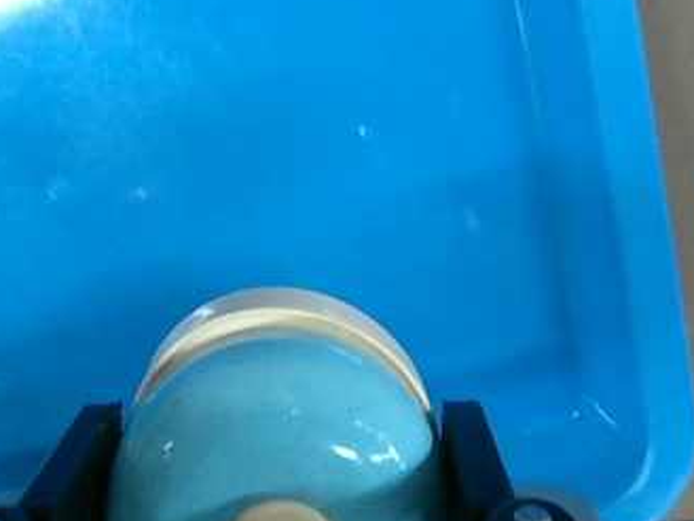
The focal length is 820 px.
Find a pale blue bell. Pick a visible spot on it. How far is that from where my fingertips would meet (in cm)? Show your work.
Where the fingertips would meet: pixel (278, 437), depth ≈ 16.4 cm
Pale blue bell: pixel (278, 477), depth ≈ 12.5 cm
Ahead = object depth − fingertip depth = 12.5 − 16.4 = -3.9 cm
Right of the fingertips ≈ 0.2 cm
Down from the fingertips ≈ -0.8 cm
Straight-line distance = √(ahead² + right² + down²) = √((-3.9)² + 0.2² + (-0.8)²) = 4.0 cm
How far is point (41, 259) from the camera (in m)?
0.252
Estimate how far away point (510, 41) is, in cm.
23.1
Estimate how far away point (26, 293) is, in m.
0.254
